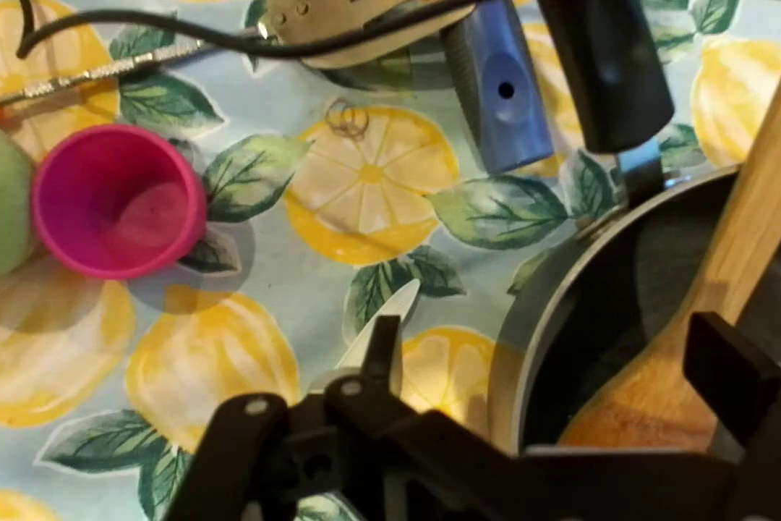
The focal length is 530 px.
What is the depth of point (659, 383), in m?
0.190
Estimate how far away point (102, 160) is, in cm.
21.1
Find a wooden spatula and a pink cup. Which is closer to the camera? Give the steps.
Wooden spatula: pixel (645, 411), depth ~ 19.5 cm
Pink cup: pixel (118, 189), depth ~ 22.4 cm
Depths: 19.5 < 22.4
Closer: wooden spatula
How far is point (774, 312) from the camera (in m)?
0.249
